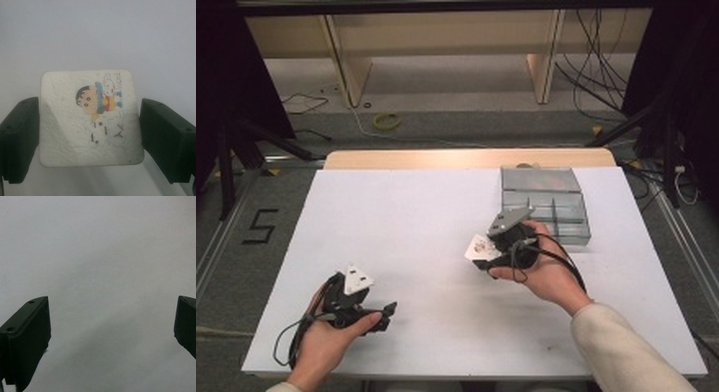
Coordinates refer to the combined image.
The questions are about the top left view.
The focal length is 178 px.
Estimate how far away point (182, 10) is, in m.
0.266
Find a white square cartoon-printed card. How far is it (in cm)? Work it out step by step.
Position in the image: (88, 118)
Opposite edges: (40, 118), (138, 117)
Apparent span = √((138 - 40)² + (118 - 117)²) = 98 px
Real span ≈ 5.0 cm
Distance = focal length · real span / apparent span = 178 · 5.0 / 98 = 9.1 cm
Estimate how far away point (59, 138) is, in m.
0.088
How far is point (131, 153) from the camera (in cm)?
8.6
